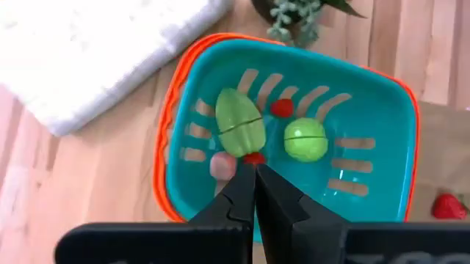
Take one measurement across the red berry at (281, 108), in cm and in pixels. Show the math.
Actual size ≈ 2.7 cm
Edges: (270, 108), (293, 108)
Size in pixels = 293 - 270 = 23 px
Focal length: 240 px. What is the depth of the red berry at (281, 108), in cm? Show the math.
Distance from the camera = focal length * actual size / size in pixels = 240 * 2.7 / 23 = 28.2 cm
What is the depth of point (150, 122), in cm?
27.3
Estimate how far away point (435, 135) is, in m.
0.325
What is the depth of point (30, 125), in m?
0.253
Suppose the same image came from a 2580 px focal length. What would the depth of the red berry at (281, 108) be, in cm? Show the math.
Distance from the camera = focal length * actual size / size in pixels = 2580 * 2.7 / 23 = 302.9 cm
